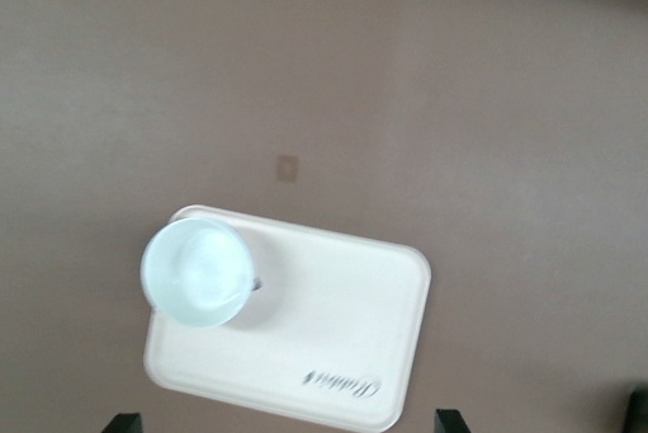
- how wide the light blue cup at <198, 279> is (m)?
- I'd say 0.121 metres.
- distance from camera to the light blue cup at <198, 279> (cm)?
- About 56.1 centimetres from the camera.
